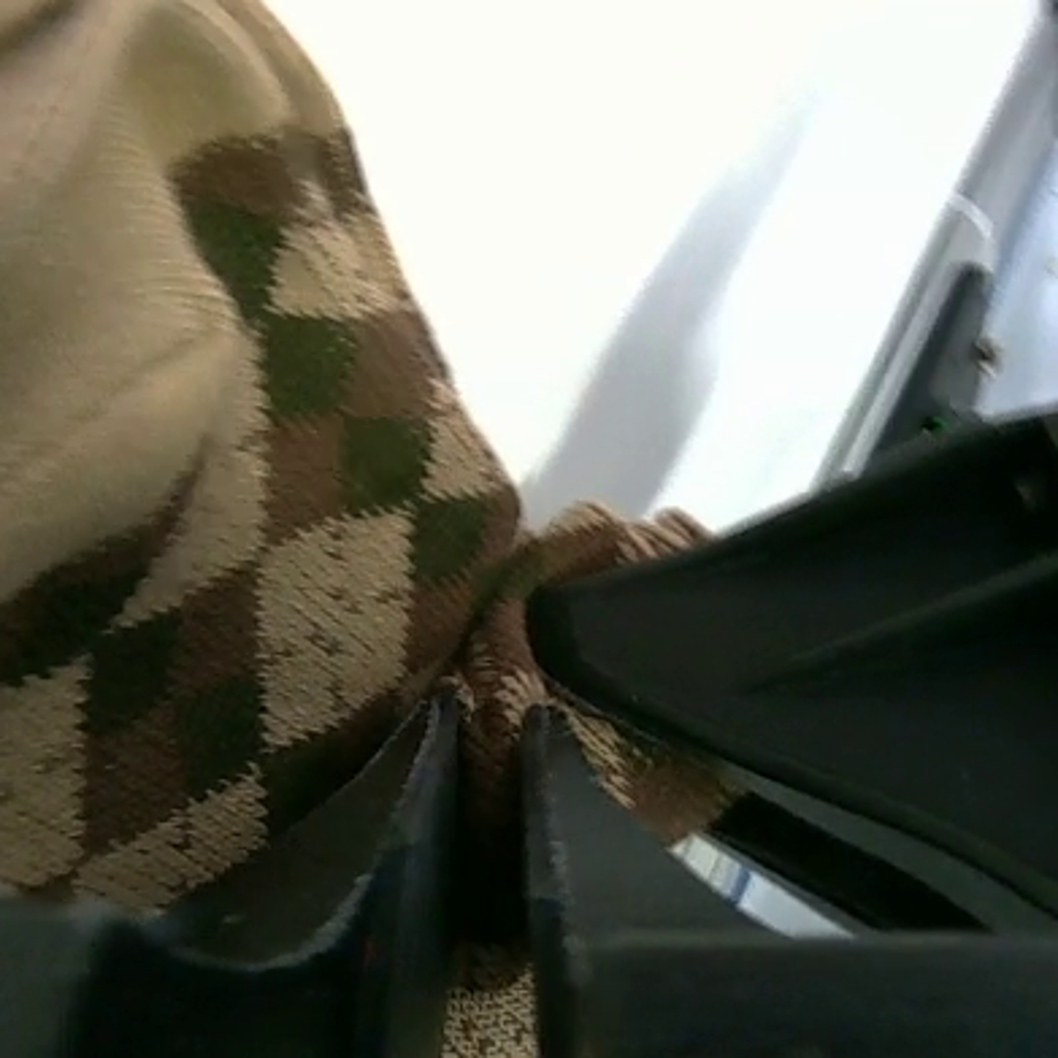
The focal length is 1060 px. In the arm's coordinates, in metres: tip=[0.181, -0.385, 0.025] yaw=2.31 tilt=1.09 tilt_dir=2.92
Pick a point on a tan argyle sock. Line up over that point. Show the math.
Tan argyle sock: at (96, 507)
Going straight down, the gripper lands at: (492, 722)
Gap right in the picture ≈ -0.053 m
Gap up in the picture ≈ 0.041 m
Picture right, in the arm's axes = (cos(yaw), sin(yaw)) = (cos(2.31), sin(2.31)) = (-0.674, 0.739)
Picture up, in the arm's axes = (-sin(yaw), cos(yaw)) = (-0.739, -0.674)
Move = gap right × picture right + gap up × picture up = -0.053 × (-0.674, 0.739) + 0.041 × (-0.739, -0.674) = (0.005, -0.067) m
New position = tip + move = (0.181, -0.385) + (0.005, -0.067) = (0.186, -0.452) m
Distance to move = √(0.005² + (-0.067)²) = 0.067 m
Lined up to begin with (within 0.02 m)? 0.067 ≥ 0.02, so no
